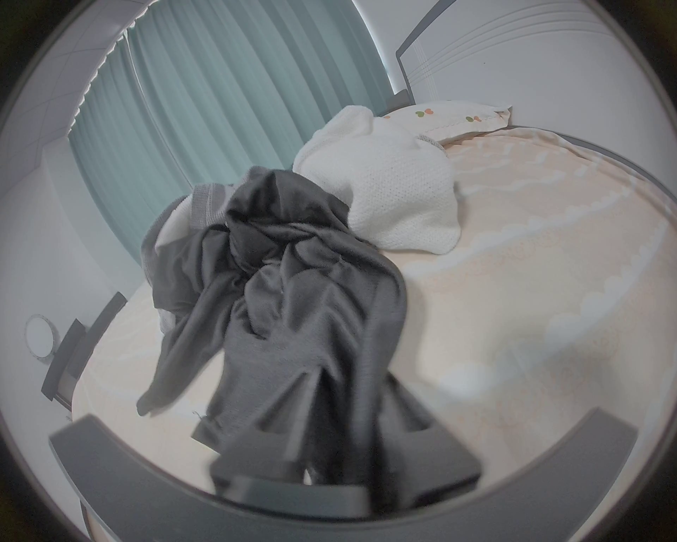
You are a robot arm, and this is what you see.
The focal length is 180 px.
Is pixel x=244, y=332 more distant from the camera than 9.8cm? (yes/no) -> Yes
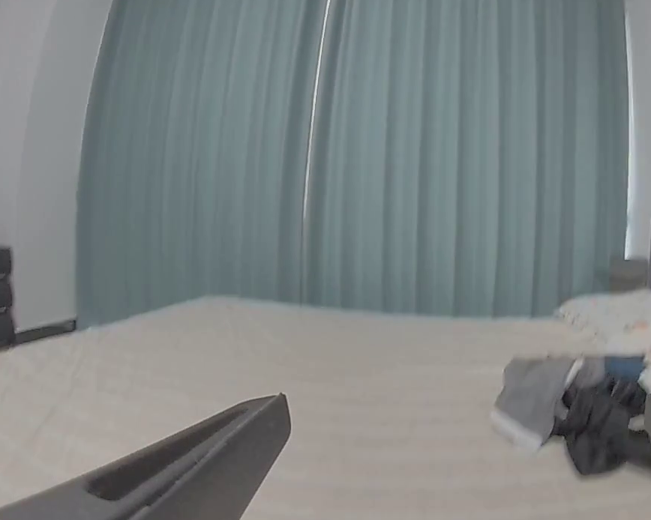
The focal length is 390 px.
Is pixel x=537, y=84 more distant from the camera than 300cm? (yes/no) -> No
